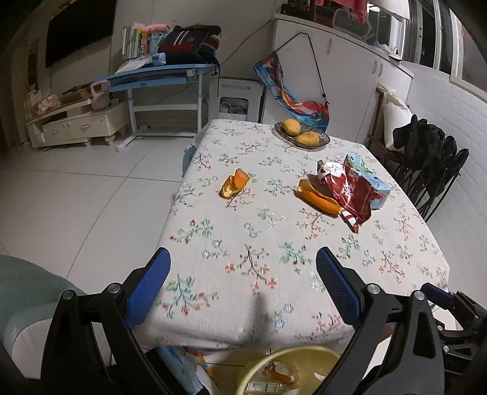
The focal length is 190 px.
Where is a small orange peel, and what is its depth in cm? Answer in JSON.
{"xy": [233, 183], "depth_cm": 26.2}
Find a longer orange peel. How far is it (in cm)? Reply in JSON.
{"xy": [318, 199], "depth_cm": 26.2}
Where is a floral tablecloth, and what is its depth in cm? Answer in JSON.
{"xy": [259, 231], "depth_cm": 22.4}
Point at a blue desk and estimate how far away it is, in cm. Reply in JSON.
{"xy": [161, 76], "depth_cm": 85.3}
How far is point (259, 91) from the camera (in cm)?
109.9
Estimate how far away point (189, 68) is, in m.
0.802
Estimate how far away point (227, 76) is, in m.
1.205
